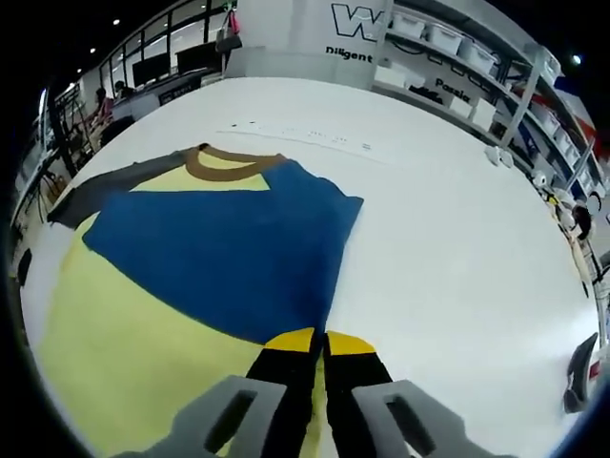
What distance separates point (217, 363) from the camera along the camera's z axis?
0.329ft

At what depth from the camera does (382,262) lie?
0.531 feet

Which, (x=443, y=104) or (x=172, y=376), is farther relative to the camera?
(x=443, y=104)

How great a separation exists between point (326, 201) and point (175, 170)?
19.9cm

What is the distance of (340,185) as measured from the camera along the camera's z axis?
215 mm

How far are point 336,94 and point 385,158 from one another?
1.283ft

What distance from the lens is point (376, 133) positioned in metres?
0.329

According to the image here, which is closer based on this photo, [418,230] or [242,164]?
[418,230]

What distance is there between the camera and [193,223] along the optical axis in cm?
15.5

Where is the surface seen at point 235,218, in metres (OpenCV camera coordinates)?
(-0.068, -0.018, 0.163)

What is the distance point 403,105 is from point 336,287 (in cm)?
75.2

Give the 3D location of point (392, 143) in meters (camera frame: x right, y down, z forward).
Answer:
(0.136, -0.169, 0.310)

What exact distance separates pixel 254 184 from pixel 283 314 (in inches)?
5.25

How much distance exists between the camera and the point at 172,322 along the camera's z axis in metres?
0.109

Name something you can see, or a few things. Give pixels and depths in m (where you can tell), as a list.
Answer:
- white table (457,239): 0.191 m
- yellow shirt (114,353)
- blue sleeve (219,253): 0.142 m

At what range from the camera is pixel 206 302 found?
120mm

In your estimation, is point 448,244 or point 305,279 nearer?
point 305,279

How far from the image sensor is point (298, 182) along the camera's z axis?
0.199 m
